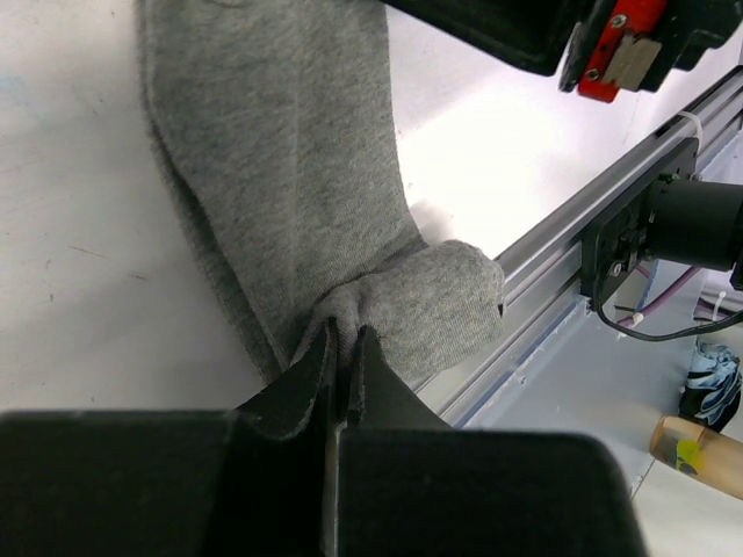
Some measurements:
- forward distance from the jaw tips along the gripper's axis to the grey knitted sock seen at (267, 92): 0.038 meters.
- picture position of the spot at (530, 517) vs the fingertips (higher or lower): Lower.
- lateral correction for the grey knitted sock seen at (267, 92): Left by 0.023 meters.
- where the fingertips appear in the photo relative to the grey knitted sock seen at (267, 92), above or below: Below.
